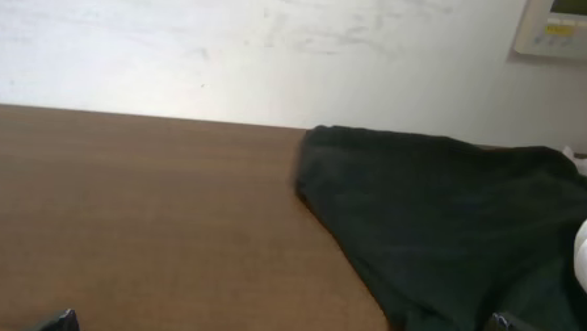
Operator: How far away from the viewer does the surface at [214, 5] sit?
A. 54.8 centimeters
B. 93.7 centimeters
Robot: A.
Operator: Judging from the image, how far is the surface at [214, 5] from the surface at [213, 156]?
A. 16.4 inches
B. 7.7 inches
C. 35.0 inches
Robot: B.
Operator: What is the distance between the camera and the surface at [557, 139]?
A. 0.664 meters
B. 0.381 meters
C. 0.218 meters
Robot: A.
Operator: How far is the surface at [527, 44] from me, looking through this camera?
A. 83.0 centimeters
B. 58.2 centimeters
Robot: B.
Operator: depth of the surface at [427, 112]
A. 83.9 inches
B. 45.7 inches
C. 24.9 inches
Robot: C.
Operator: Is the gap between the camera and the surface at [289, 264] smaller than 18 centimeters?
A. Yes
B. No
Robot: B.
